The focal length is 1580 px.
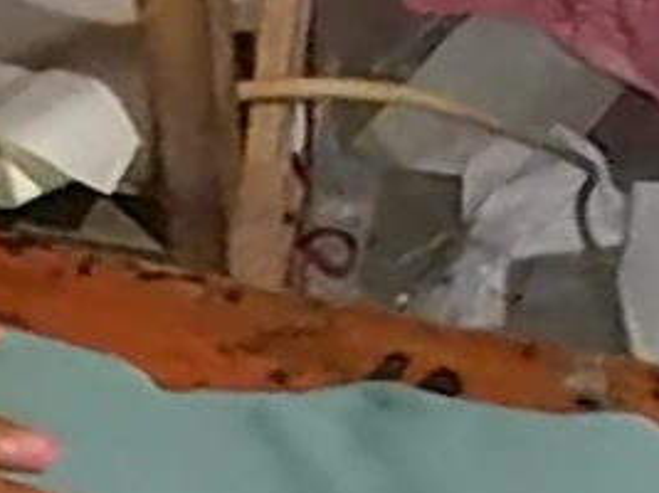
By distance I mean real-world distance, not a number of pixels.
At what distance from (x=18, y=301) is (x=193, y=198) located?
5.60 inches

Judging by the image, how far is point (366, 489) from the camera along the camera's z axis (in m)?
0.489

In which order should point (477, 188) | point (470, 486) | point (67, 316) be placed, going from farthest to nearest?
1. point (477, 188)
2. point (67, 316)
3. point (470, 486)

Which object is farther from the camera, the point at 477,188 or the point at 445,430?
the point at 477,188

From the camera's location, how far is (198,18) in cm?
59.5

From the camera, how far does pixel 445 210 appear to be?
1684 mm

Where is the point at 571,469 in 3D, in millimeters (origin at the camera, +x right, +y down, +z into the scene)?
(73, 68, 490)

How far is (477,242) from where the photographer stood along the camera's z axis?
1571mm

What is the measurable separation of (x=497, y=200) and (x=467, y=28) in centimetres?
35.8

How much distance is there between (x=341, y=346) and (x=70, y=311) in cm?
9.6

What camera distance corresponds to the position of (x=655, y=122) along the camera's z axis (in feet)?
5.783

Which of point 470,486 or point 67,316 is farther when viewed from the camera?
point 67,316

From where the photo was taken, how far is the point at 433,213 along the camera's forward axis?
1.682 meters

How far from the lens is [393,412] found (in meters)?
0.506

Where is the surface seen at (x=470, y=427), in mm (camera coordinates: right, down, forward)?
(44, 57, 499)

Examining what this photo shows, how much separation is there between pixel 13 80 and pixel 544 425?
0.341m

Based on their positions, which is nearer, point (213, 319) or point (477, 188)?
point (213, 319)

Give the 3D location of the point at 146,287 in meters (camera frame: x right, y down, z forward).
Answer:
(-0.065, 0.015, 0.560)

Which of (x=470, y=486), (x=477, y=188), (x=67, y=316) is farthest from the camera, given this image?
(x=477, y=188)

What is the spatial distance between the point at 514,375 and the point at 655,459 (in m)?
0.068

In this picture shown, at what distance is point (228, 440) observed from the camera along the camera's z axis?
49.7 centimetres

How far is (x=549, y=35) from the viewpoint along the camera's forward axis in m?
1.804

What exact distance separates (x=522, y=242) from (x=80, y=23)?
0.851 metres
